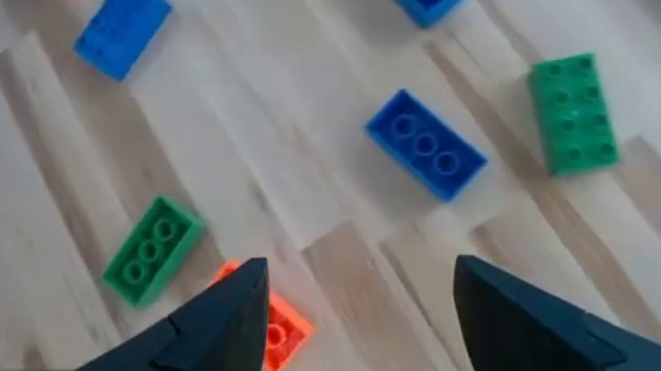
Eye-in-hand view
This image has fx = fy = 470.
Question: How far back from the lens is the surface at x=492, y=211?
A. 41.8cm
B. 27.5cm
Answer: B.

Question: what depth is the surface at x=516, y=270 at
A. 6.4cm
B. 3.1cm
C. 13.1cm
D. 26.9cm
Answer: D.

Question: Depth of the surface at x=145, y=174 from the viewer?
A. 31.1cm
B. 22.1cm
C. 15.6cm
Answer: A.

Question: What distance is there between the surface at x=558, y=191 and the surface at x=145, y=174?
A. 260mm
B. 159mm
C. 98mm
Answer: A.

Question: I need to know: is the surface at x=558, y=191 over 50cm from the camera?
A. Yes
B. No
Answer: B.

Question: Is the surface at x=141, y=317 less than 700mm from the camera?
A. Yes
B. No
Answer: A.

